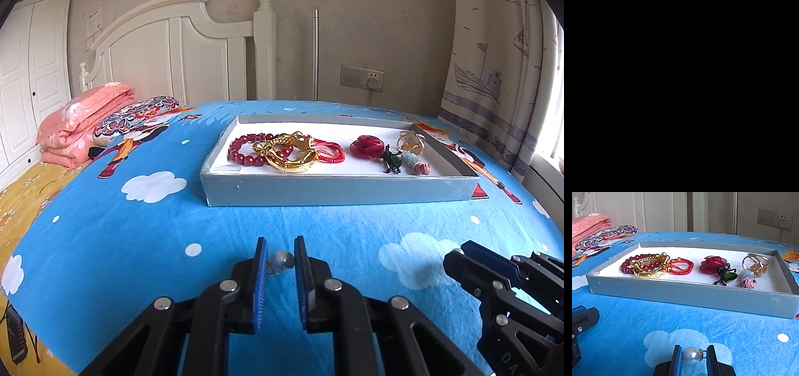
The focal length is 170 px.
range offset the surface at (736, 265) behind the surface at (714, 371)	21.0 cm
farthest of the round white pearl earring at (691, 355) and the surface at (713, 228)	The surface at (713, 228)
the surface at (598, 218) z-depth	113.4 cm
range to the surface at (647, 318)	18.3 cm
the surface at (771, 246) distance from viewpoint	42.9 cm
